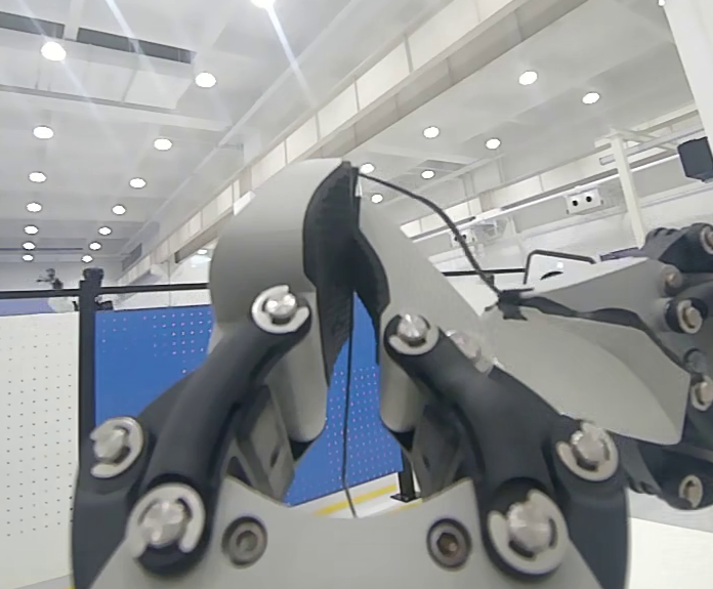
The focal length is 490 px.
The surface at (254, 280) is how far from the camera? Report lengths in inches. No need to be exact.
about 4 inches
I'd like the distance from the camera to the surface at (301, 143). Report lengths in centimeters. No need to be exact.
about 547 centimeters
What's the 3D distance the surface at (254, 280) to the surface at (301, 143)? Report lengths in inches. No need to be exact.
about 223 inches
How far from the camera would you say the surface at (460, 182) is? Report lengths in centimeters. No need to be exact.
about 635 centimeters
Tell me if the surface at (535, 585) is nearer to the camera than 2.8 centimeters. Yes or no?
no
